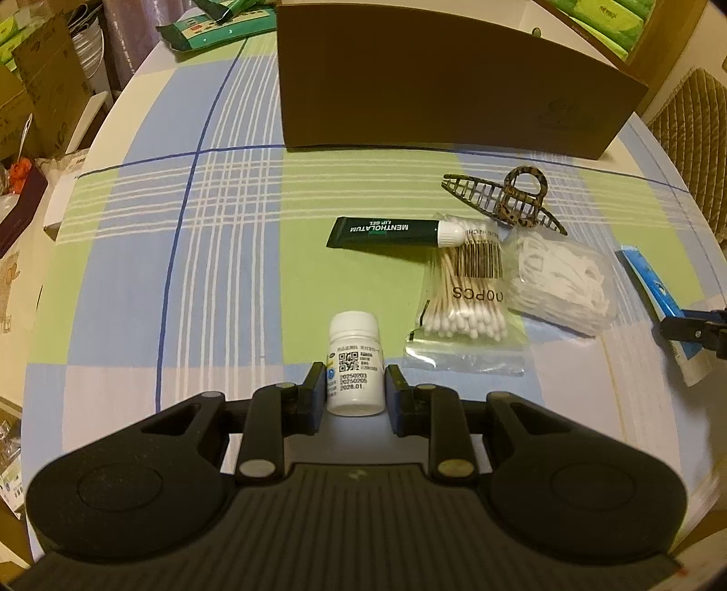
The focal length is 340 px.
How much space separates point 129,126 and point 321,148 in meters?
0.205

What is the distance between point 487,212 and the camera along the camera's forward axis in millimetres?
236

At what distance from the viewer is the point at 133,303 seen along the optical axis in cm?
18.1

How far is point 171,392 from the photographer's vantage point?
160mm

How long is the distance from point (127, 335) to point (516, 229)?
0.834ft

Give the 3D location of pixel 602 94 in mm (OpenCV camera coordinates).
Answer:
(222, -177, 207)

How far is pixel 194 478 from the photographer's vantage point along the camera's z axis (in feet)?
0.173

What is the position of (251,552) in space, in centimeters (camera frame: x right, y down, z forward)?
(-1.6, 4.0, 3.8)

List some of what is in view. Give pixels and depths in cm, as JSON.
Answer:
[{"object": "brown box", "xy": [455, 82], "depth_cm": 20.5}]

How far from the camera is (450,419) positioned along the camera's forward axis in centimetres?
8.1

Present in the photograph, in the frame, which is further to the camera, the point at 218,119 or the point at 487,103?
the point at 218,119

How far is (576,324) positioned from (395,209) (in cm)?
14.8

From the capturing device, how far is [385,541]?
4.3cm

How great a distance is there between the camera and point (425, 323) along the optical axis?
0.181 metres

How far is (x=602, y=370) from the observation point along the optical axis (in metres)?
0.188

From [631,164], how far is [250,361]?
0.485 m

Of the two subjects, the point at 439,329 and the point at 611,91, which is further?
the point at 611,91

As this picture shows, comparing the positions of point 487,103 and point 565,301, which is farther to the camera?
point 487,103
